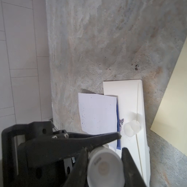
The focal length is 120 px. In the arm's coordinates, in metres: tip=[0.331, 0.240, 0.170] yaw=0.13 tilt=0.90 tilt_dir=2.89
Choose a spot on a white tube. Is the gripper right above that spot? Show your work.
White tube: pixel (104, 167)
Where the gripper would land: (175, 107)
Error right in the picture ≈ 0.014 m, after correcting for the viewing angle (in raw pixels, the point is left of the landing spot)
Error up in the picture ≈ 0.005 m, after correcting for the viewing angle (in raw pixels, the point is below the landing spot)
Picture right, in the arm's axes = (cos(yaw), sin(yaw)) = (cos(0.13), sin(0.13)) = (0.992, 0.130)
Picture up, in the arm's axes = (-sin(yaw), cos(yaw)) = (-0.130, 0.992)
Move = error right × picture right + error up × picture up = 0.014 × (0.992, 0.130) + 0.005 × (-0.130, 0.992) = (0.013, 0.007) m
New position = tip + move = (0.331, 0.240) + (0.013, 0.007) = (0.344, 0.247) m
Length of the move = √(0.013² + 0.007²) = 0.015 m
Lined up (within 0.02 m)? 0.015 < 0.02, so yes
